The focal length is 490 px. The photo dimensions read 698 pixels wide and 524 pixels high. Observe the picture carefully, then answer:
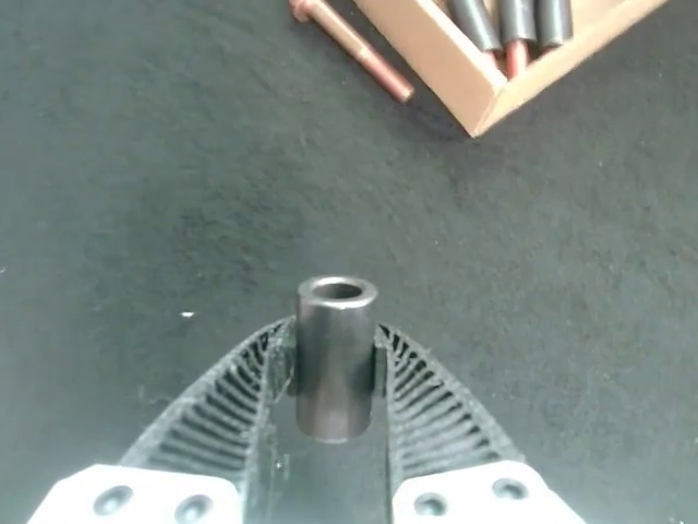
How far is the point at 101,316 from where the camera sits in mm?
213

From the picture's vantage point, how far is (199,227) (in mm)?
227

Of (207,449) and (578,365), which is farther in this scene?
(578,365)

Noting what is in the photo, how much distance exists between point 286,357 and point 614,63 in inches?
9.80

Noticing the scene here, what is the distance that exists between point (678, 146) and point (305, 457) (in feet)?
0.77

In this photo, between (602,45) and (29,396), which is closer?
(29,396)

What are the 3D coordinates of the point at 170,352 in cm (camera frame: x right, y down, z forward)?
(-7.3, 4.1, 20.9)

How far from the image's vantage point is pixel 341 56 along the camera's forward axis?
26.1 cm

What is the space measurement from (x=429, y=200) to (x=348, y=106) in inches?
2.53

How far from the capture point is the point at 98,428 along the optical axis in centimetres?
19.9

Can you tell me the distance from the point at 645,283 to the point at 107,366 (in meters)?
0.24

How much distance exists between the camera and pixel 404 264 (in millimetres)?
224

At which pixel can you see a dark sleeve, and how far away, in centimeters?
(335, 377), 11.8 centimeters

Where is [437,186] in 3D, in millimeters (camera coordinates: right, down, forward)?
(45, -33, 238)

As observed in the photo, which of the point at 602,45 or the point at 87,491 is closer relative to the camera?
the point at 87,491

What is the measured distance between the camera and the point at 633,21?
26.9 cm

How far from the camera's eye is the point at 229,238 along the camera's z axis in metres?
0.23

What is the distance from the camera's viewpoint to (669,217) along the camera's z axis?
0.24 meters
